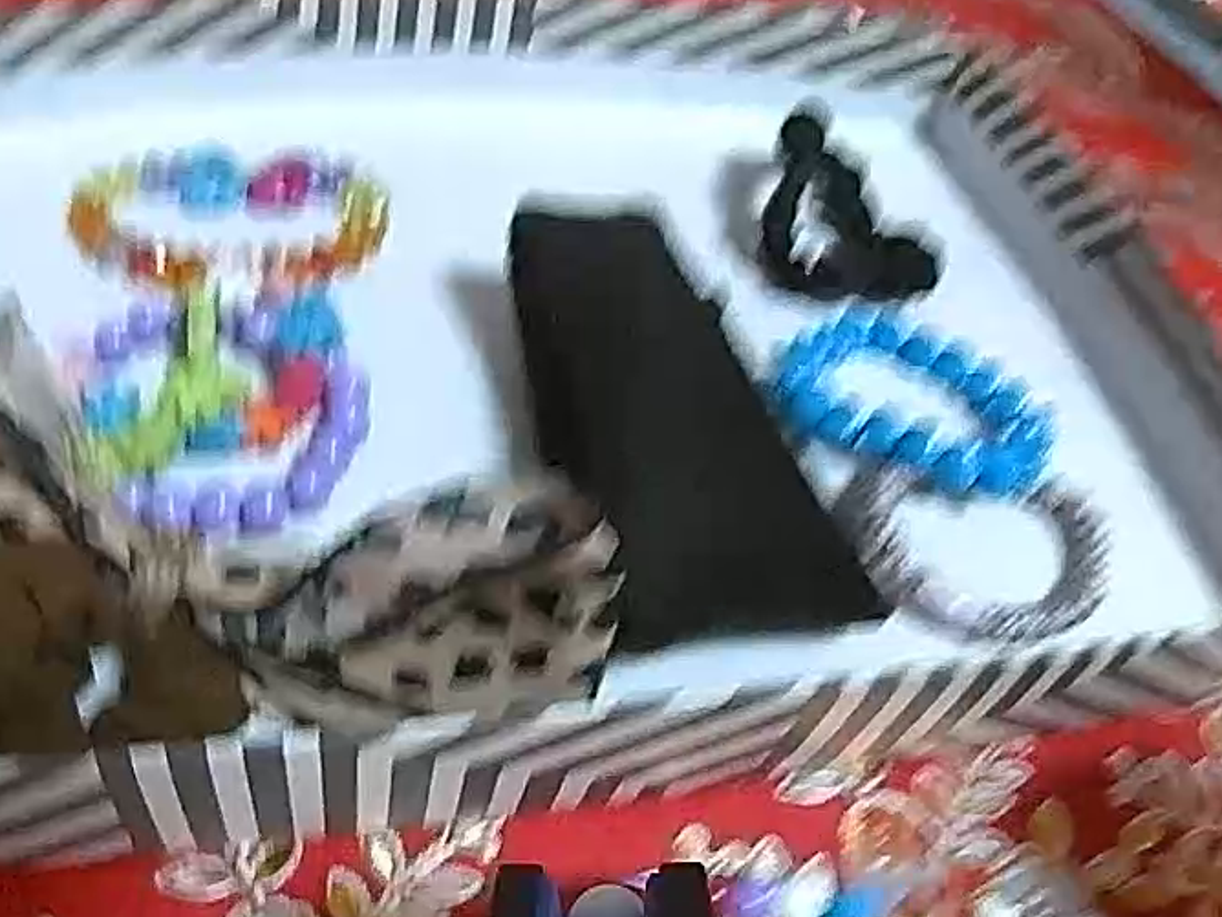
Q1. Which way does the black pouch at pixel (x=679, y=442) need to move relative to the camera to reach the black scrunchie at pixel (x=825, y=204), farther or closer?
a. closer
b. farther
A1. b

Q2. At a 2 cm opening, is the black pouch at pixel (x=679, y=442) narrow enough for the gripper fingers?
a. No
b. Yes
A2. a

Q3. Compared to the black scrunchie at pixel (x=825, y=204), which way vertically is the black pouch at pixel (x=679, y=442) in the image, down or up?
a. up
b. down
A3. b

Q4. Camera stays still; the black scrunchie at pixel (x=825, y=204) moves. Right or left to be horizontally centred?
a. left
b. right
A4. a

